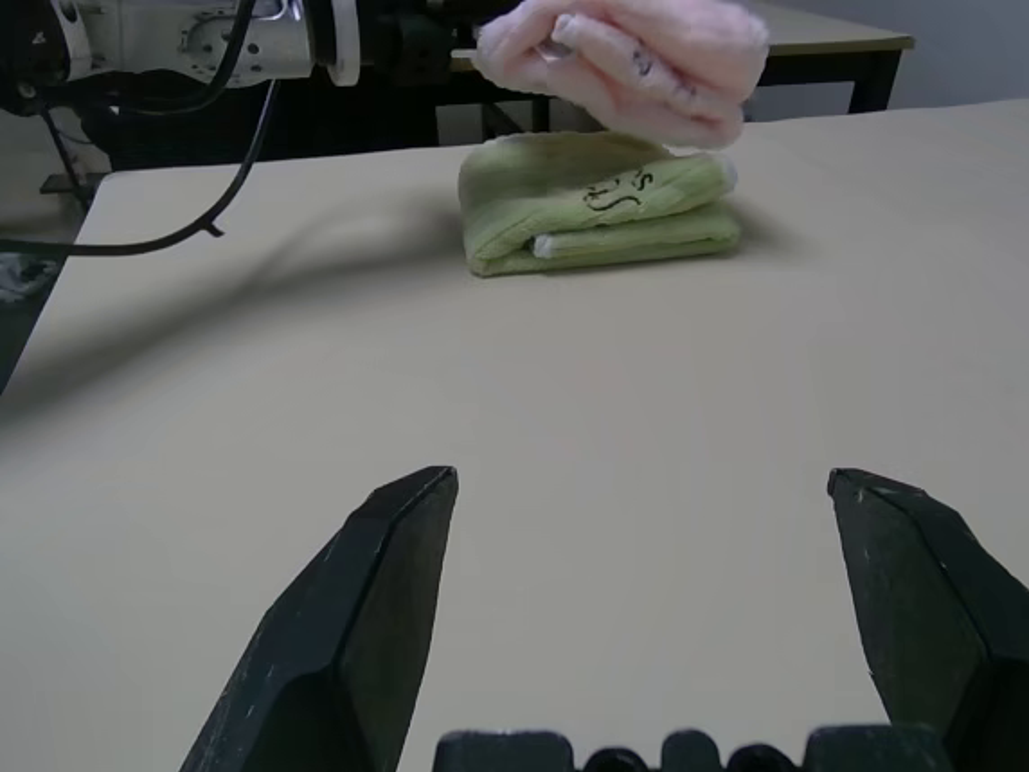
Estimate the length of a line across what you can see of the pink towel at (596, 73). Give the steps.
Actual size ≈ 15.3 cm
Opposite edges: (483, 73), (760, 73)
Size in pixels = 760 − 483 = 277 px
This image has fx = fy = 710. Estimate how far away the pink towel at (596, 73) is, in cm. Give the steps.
Depth = focal length × actual size / size in pixels = 710 × 15.3 / 277 = 39.2 cm
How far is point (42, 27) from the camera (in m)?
0.294
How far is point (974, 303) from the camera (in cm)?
43.3
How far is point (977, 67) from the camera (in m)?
1.328
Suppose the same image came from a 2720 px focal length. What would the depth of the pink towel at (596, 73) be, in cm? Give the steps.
Depth = focal length × actual size / size in pixels = 2720 × 15.3 / 277 = 150.2 cm
